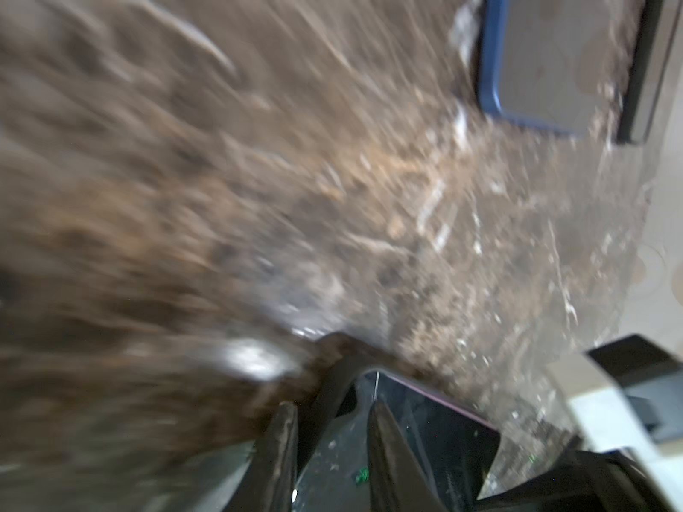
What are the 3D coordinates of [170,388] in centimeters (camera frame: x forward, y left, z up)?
(7.3, 4.5, -3.2)

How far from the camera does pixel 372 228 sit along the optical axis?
4.22 inches

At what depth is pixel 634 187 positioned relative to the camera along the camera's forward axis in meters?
0.371

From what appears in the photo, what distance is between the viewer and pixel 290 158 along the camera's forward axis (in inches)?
3.26

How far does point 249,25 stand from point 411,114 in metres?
0.063

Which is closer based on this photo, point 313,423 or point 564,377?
point 313,423

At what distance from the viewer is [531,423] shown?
11.16 inches

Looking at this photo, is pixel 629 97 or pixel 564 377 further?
pixel 629 97

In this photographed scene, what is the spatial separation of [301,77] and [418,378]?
13.2 centimetres

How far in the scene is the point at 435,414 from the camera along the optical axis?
0.139 metres

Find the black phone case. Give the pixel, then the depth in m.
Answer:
(390, 430), 0.080 m

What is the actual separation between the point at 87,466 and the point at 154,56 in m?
0.088

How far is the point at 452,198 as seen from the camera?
0.136 m

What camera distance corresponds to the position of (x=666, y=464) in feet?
0.407

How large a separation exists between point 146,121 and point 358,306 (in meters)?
0.083

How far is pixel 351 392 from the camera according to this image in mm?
100

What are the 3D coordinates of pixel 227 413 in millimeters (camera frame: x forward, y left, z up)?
(84, 34, -44)

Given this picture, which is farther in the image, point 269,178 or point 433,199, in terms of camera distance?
point 433,199
